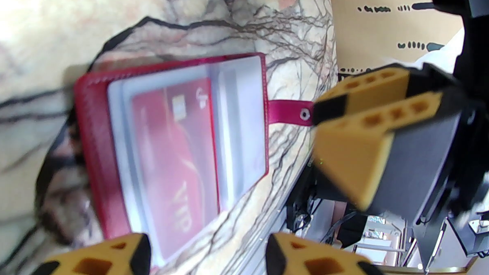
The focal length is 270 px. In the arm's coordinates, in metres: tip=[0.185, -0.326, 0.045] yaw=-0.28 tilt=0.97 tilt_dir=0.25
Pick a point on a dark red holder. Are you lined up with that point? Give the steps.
Dark red holder: at (94, 154)
Where the gripper would land if lowered vertically: (139, 213)
Offset right in the image ≈ -0.019 m
Offset up in the image ≈ 0.029 m
Image right, in the arm's axes = (cos(yaw), sin(yaw)) = (cos(-0.28), sin(-0.28)) = (0.961, -0.276)
Image up, in the arm's axes = (-sin(yaw), cos(yaw)) = (0.276, 0.961)
Move = offset right × image right + offset up × image up = -0.019 × (0.961, -0.276) + 0.029 × (0.276, 0.961) = (-0.010, 0.033) m
New position = tip + move = (0.185, -0.326) + (-0.010, 0.033) = (0.175, -0.293) m
Length of the move = √((-0.010)² + 0.033²) = 0.034 m
Lined up (within 0.02 m)? 0.034 ≥ 0.02, so no
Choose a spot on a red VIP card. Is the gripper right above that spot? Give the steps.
Red VIP card: at (174, 163)
Where the gripper would land if lowered vertically: (139, 213)
Offset right in the image ≈ 0.022 m
Offset up in the image ≈ 0.020 m
Image right, in the arm's axes = (cos(yaw), sin(yaw)) = (cos(-0.28), sin(-0.28)) = (0.961, -0.276)
Image up, in the arm's axes = (-sin(yaw), cos(yaw)) = (0.276, 0.961)
Move = offset right × image right + offset up × image up = 0.022 × (0.961, -0.276) + 0.020 × (0.276, 0.961) = (0.027, 0.013) m
New position = tip + move = (0.185, -0.326) + (0.027, 0.013) = (0.212, -0.313) m
Length of the move = √(0.027² + 0.013²) = 0.030 m
Lined up (within 0.02 m)? 0.030 ≥ 0.02, so no
